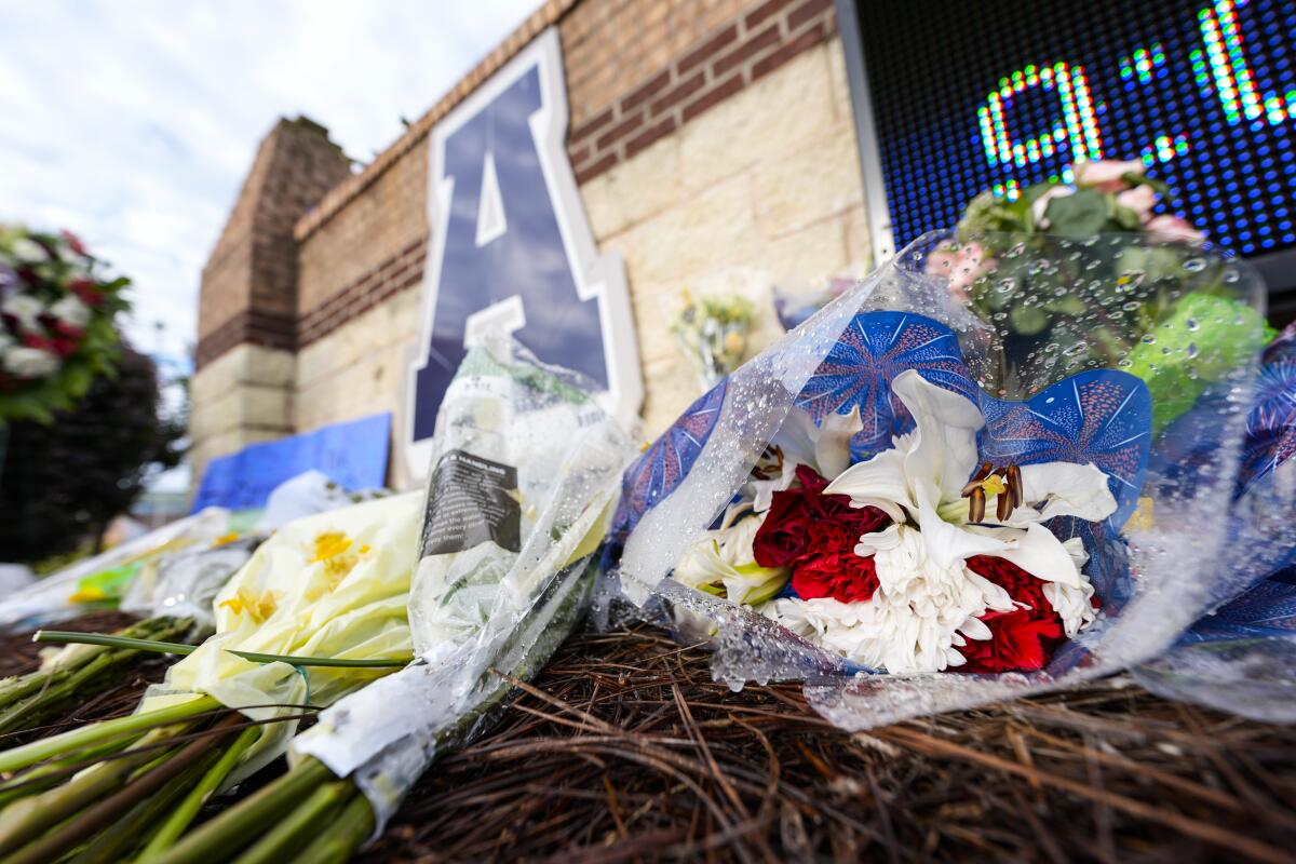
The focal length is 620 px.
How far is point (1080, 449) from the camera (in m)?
0.304
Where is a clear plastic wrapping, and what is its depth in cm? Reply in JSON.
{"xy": [484, 566], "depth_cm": 38.6}
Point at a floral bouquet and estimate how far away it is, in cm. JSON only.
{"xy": [953, 487], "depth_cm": 31.4}
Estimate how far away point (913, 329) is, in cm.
30.7
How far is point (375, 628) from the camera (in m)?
0.389
